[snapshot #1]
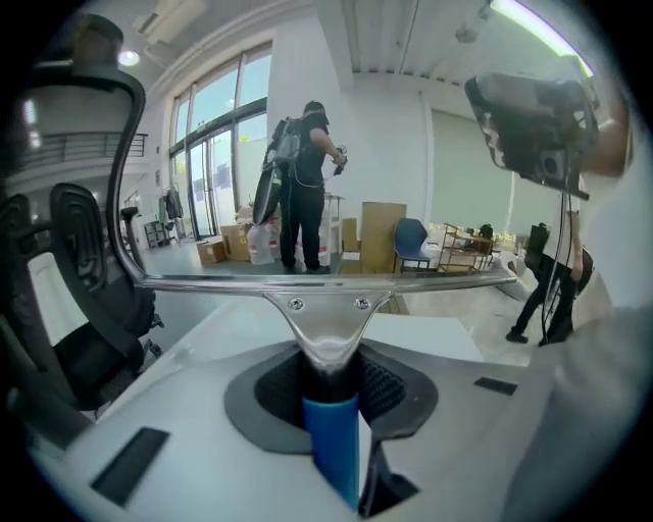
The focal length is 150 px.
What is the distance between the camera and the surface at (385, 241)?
Roughly 2.09 m.

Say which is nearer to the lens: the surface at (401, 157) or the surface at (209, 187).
The surface at (401, 157).

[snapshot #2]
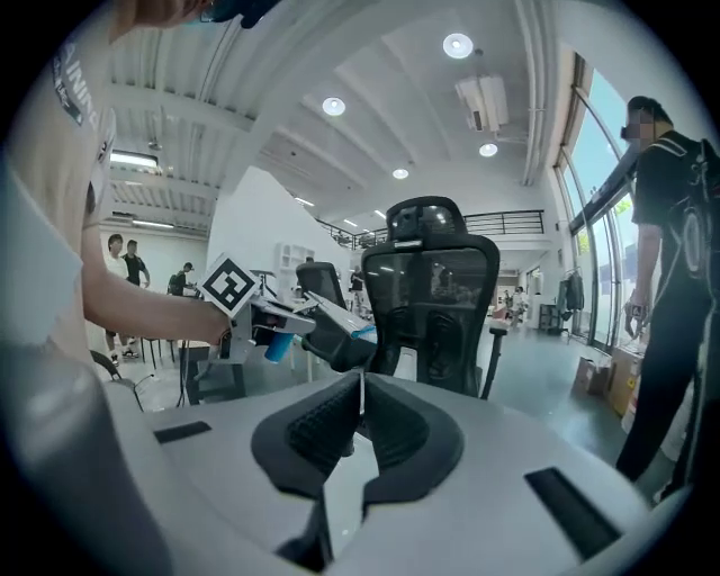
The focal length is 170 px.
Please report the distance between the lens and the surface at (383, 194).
Roughly 6.33 m.

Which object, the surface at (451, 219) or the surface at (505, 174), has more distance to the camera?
The surface at (505, 174).

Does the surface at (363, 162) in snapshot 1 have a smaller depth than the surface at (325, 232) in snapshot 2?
Yes.

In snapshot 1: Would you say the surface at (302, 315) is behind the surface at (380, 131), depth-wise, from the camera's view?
No.

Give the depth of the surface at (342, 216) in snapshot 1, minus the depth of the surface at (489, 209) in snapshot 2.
-2.24 m.

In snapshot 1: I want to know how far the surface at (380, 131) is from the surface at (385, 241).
Roughly 1.55 m.

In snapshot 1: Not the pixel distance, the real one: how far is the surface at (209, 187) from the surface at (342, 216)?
Roughly 3.00 m.

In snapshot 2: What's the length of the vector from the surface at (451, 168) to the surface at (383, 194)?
Roughly 2.76 m.

